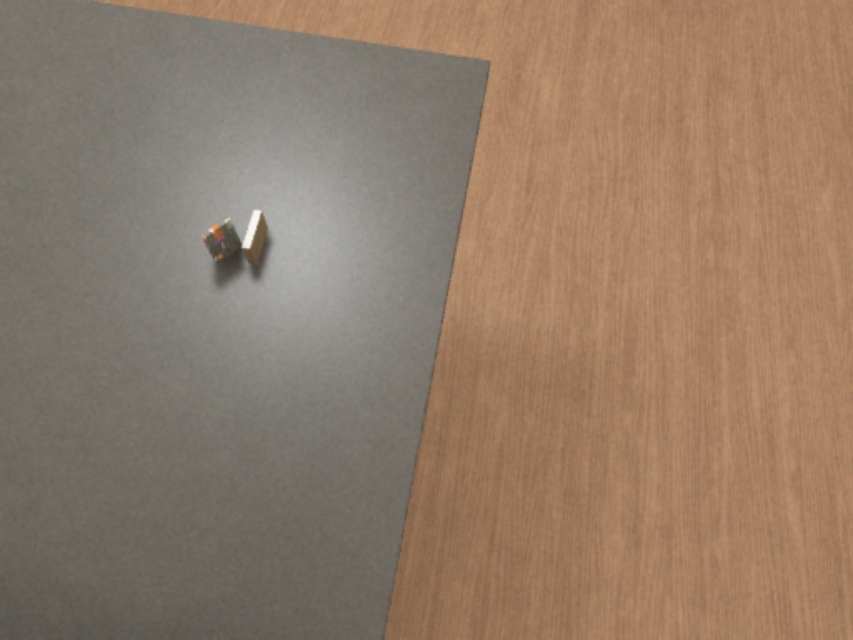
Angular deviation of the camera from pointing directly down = 25°
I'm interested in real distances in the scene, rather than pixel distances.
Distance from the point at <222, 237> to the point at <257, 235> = 4.3 centimeters
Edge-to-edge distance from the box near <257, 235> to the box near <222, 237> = 1.6 centimeters
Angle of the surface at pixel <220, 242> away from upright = 0°
